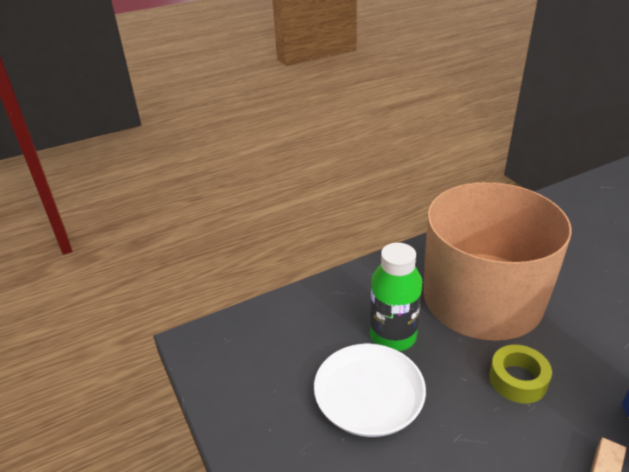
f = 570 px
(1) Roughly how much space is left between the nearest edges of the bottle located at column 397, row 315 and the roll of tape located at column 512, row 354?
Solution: 0.074 meters
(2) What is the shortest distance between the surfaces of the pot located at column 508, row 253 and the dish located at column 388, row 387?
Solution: 0.068 meters
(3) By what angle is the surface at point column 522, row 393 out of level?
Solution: 89 degrees
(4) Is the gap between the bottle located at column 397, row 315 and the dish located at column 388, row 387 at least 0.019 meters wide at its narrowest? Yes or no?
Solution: no
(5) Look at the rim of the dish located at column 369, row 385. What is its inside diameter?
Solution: 0.093 meters
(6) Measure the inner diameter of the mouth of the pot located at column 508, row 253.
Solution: 0.128 meters
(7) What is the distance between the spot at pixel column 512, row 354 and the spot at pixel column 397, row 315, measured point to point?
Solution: 0.110 meters
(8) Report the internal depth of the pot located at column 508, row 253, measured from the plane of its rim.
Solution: 0.092 meters
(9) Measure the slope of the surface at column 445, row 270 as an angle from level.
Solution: 89 degrees
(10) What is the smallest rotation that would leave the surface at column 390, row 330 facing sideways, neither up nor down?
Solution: 0 degrees
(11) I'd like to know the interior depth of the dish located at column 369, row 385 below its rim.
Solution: 0.013 meters
